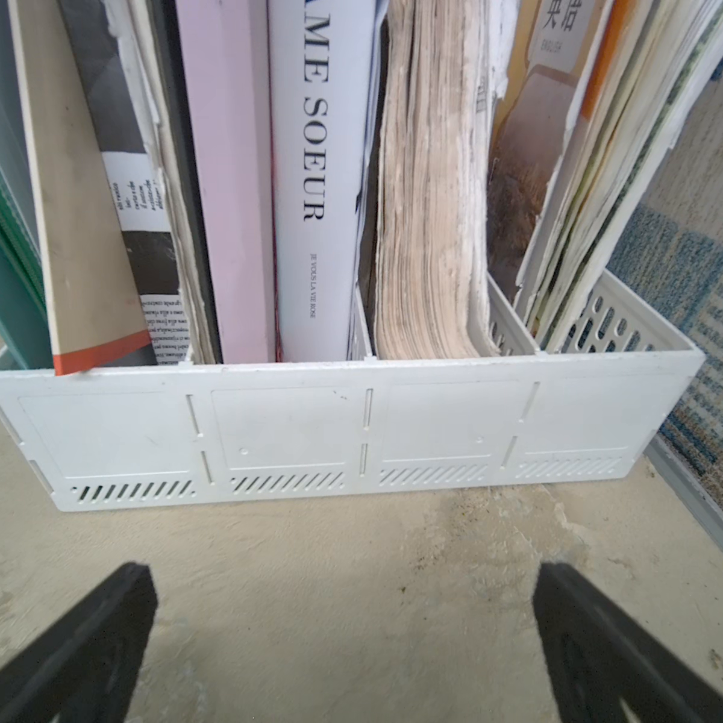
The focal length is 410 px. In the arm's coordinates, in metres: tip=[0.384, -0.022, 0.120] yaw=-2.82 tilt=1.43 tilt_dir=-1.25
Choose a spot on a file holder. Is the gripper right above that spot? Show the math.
File holder: pixel (293, 431)
Going straight down, the gripper lands: below the picture
Offset right in the picture ≈ -0.024 m
Offset up in the picture ≈ 0.095 m
Picture right, in the arm's axes = (cos(yaw), sin(yaw)) = (cos(-2.82), sin(-2.82)) = (-0.949, -0.316)
Picture up, in the arm's axes = (-sin(yaw), cos(yaw)) = (0.316, -0.949)
Move = offset right × picture right + offset up × picture up = -0.024 × (-0.949, -0.316) + 0.095 × (0.316, -0.949) = (0.053, -0.083) m
Target = tip + move = (0.384, -0.022) + (0.053, -0.083) = (0.437, -0.105) m
Distance to move = √(0.053² + (-0.083)²) = 0.098 m
Lined up (within 0.02 m)? 0.098 ≥ 0.02, so no
